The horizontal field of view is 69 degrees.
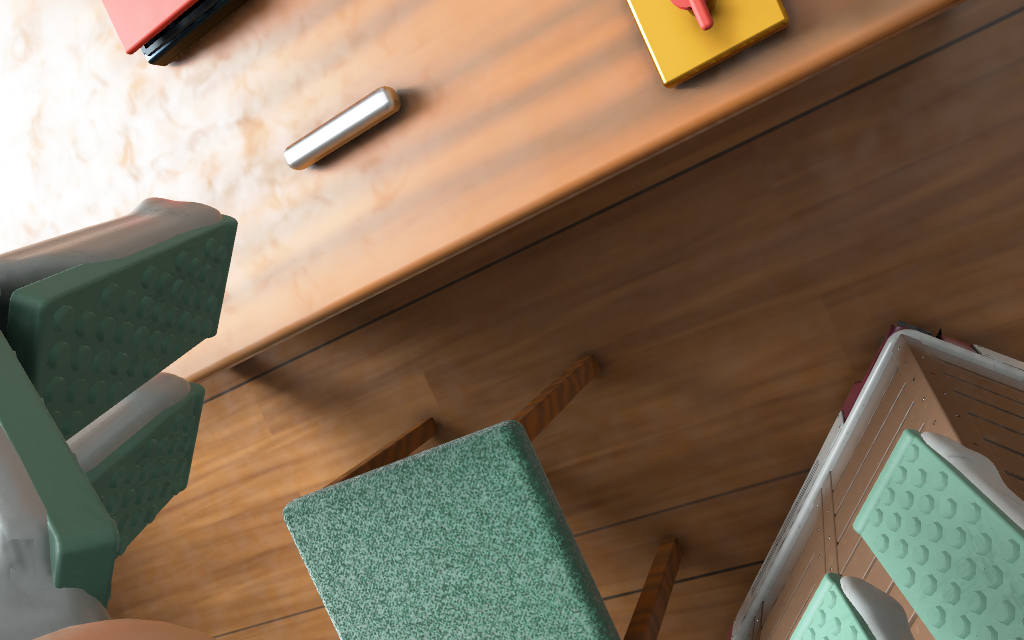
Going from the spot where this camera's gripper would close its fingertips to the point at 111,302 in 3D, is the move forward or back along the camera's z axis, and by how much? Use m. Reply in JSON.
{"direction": "back", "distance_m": 0.043}

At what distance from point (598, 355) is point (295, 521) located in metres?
0.602

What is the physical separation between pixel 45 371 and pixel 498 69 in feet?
1.778

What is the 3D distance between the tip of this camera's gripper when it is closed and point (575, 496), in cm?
137.3

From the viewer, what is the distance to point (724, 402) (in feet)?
4.303

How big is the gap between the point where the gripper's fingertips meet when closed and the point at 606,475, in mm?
1336

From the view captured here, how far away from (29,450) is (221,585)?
6.743 feet

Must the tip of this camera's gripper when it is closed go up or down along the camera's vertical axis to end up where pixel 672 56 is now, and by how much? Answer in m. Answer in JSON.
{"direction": "up", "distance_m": 0.206}

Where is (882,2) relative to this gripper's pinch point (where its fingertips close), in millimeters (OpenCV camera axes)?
(235, -228, 350)

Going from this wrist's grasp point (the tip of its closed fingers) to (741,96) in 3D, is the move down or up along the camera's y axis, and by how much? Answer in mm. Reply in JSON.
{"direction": "up", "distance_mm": 180}

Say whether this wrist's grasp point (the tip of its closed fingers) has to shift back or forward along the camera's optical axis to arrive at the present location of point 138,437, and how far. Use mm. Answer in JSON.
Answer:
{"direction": "back", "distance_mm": 20}

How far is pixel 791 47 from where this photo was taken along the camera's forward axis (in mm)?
501

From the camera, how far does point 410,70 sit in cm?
60.5

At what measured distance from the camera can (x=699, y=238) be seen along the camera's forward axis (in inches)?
50.02

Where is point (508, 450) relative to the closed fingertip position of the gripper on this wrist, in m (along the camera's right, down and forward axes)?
(-0.008, 0.149, 0.848)

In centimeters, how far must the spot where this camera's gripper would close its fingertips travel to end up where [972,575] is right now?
6.5

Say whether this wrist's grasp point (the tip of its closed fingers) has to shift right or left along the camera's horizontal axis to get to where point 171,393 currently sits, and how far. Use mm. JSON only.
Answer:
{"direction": "left", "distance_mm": 58}

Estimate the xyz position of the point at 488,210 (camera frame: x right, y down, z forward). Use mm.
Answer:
(-19, -90, 605)

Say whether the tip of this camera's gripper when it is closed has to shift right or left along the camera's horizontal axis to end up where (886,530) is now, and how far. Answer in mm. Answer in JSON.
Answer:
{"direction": "right", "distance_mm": 57}

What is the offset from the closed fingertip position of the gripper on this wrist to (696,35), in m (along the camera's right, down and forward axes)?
(0.122, -0.217, 0.377)
